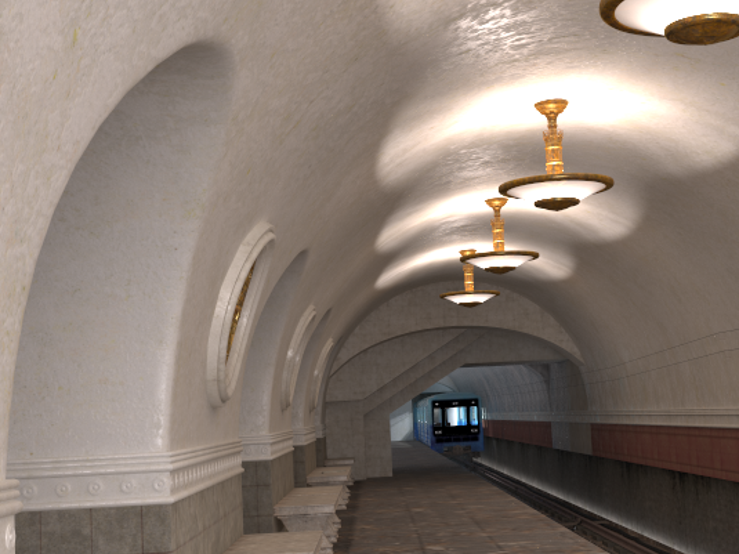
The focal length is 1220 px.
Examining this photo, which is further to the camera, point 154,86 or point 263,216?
point 263,216

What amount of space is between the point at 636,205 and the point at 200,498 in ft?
26.9

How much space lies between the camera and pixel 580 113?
36.4ft

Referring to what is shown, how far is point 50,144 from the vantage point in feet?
11.6

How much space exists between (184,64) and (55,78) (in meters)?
1.81

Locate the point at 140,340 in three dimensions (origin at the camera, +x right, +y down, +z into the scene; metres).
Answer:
(-1.15, 0.32, 6.27)

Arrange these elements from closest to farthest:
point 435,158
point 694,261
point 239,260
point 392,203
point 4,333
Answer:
point 4,333 < point 239,260 < point 435,158 < point 392,203 < point 694,261

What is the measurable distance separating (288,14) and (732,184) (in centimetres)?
720

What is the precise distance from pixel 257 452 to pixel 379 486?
37.2ft

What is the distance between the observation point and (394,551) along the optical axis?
12124 millimetres

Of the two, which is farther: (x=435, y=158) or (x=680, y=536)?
(x=680, y=536)

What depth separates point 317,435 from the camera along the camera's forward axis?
24105mm

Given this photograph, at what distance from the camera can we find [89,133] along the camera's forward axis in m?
3.83

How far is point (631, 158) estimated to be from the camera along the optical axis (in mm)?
12337

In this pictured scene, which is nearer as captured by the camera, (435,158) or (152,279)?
(152,279)

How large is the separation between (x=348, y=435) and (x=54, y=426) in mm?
20224

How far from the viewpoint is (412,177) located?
484 inches

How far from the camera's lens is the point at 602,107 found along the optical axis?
1079 centimetres

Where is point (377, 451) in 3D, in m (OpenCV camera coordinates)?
(0.19, 3.85, 27.05)

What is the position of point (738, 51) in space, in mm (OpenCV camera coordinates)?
(2652, -1620, 8695)

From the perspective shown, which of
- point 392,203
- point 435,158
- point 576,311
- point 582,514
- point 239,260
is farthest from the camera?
point 582,514

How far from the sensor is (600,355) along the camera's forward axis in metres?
22.9

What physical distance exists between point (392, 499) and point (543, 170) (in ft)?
25.5
